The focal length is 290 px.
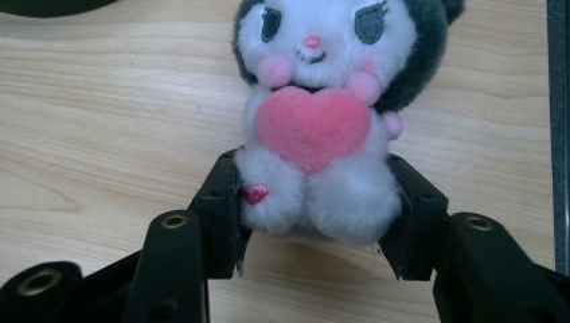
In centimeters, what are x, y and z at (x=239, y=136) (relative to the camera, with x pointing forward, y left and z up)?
(15.1, 2.3, 1.3)

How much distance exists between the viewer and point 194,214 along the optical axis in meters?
0.072

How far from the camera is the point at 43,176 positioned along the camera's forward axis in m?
0.144

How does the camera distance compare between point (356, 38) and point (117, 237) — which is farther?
point (117, 237)

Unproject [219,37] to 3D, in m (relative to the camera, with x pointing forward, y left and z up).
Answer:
(0.165, 0.037, 0.070)

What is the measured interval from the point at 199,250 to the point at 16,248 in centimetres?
13.3

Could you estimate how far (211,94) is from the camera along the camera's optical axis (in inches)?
6.15

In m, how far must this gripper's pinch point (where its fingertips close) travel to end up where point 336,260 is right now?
0.049

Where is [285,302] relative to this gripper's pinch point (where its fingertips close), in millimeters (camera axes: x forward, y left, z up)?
(20, 8, -57)

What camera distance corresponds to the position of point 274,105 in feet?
0.247

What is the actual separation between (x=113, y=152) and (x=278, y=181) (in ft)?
0.366

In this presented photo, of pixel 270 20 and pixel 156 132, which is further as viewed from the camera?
pixel 156 132

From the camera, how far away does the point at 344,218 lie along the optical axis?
0.072 meters

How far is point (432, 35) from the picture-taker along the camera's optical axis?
76 mm

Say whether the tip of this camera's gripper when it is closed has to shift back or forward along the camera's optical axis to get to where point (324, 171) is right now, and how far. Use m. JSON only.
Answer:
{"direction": "back", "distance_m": 0.039}

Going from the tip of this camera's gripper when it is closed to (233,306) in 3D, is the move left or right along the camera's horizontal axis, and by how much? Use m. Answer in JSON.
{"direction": "left", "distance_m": 0.032}

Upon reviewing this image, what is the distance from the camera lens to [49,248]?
136 millimetres

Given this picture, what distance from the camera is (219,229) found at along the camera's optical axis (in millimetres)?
75

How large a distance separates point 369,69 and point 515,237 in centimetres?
12.8

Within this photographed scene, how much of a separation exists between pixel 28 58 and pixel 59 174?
0.231ft

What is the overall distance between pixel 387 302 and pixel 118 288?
114 mm

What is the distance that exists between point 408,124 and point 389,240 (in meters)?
0.088

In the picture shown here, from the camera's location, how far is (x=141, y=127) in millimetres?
151

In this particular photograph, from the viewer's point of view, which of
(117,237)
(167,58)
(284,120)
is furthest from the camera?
(167,58)

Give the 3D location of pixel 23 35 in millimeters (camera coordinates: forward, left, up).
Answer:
(163, 146, 70)

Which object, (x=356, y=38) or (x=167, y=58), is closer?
(x=356, y=38)

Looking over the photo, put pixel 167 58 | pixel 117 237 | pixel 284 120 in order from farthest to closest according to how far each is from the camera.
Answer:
pixel 167 58, pixel 117 237, pixel 284 120
